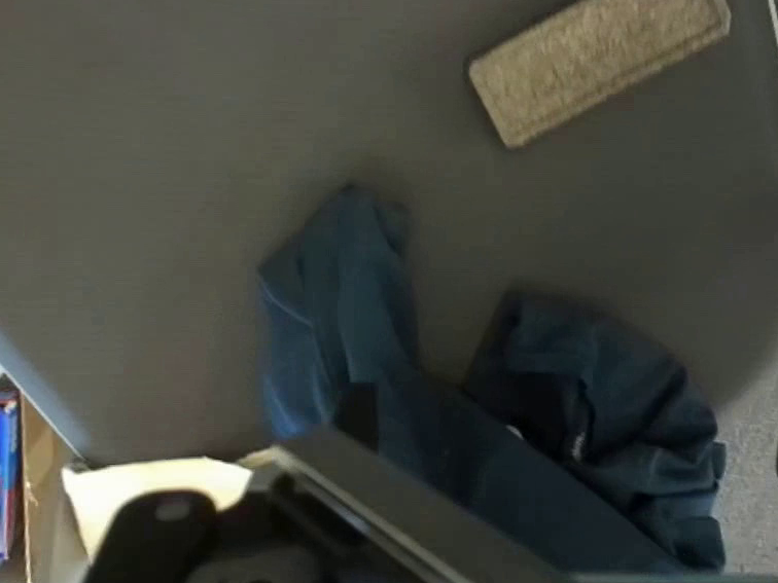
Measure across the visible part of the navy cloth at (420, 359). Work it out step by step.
Actual size ≈ 29.2 cm
Opposite edges: (260, 285), (713, 496)
Size in the image = √((713 - 260)² + (496 - 285)²) = 500 px
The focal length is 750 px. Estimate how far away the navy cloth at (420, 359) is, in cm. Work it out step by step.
Distance from the camera = focal length · actual size / size in the image = 750 · 29.2 / 500 = 43.8 cm
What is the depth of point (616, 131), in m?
0.385
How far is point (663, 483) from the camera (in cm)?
43.3
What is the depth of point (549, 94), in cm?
36.9
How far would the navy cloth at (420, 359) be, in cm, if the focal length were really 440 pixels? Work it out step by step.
Distance from the camera = focal length · actual size / size in the image = 440 · 29.2 / 500 = 25.7 cm
